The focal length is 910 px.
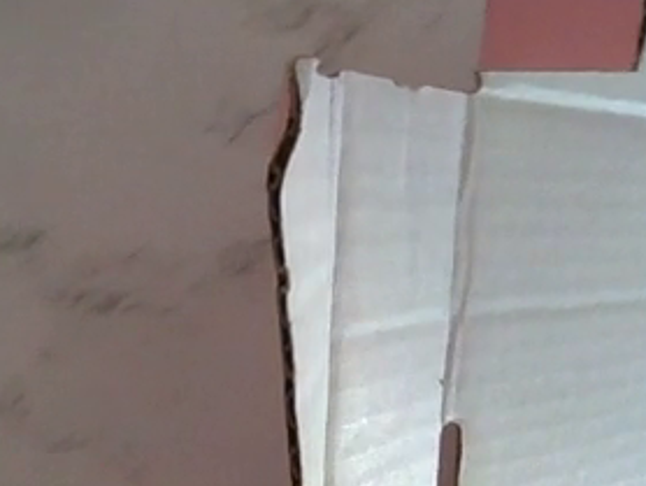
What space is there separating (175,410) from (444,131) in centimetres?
8.5

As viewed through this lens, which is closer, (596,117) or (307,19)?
(596,117)

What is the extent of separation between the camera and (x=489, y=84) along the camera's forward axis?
0.429 ft

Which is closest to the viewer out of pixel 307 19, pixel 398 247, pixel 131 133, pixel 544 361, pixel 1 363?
pixel 398 247

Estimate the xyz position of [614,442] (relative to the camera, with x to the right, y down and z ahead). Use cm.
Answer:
(5.1, 3.5, 15.8)

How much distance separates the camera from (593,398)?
0.502 feet

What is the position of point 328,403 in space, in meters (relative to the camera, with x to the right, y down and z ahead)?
(0.001, 0.019, 0.105)

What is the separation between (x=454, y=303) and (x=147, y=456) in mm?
77

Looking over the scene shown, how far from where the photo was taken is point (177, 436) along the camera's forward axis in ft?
0.58

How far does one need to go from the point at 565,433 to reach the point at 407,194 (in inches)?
2.21

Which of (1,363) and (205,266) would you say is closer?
(1,363)

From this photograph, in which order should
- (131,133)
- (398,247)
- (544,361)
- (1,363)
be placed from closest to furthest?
1. (398,247)
2. (544,361)
3. (1,363)
4. (131,133)

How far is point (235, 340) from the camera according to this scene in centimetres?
18.6

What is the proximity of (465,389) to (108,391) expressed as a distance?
0.07 meters

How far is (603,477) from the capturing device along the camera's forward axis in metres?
0.16

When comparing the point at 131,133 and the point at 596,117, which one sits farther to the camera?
the point at 131,133

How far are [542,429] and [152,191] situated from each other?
0.09m

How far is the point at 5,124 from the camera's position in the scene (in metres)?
0.17

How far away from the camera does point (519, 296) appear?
0.451ft

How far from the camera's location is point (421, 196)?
120 mm

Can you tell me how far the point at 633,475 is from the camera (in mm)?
164

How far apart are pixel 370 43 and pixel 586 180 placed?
8.4 centimetres

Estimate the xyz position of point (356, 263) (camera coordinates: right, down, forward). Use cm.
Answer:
(0.4, 0.3, 11.0)
